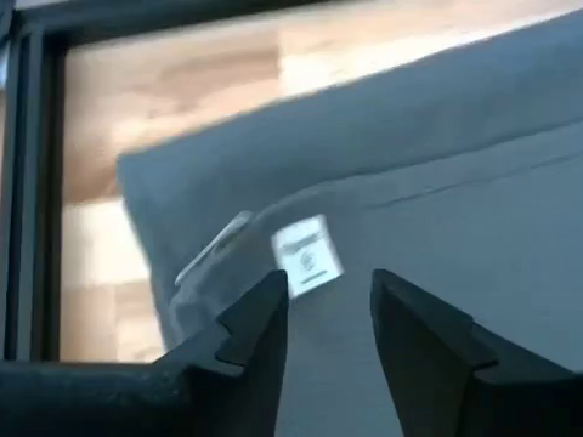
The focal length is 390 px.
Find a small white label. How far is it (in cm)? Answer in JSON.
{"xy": [304, 253], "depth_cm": 18.6}
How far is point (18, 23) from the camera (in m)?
0.223
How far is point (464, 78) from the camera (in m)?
0.198
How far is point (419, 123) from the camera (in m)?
0.199
